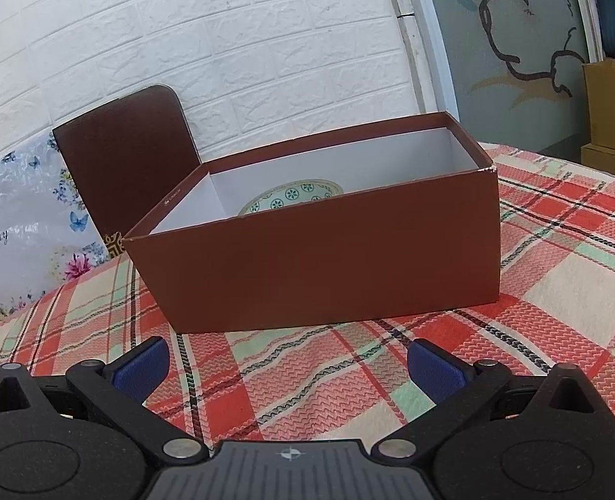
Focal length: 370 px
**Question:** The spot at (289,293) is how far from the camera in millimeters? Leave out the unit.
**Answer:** 255

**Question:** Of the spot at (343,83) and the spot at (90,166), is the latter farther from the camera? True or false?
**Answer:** False

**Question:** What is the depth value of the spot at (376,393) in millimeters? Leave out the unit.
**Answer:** 192

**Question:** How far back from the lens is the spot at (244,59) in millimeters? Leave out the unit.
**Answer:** 542

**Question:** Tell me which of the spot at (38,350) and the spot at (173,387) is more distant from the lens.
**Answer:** spot at (38,350)

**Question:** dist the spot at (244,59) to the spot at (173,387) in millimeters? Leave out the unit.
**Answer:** 509

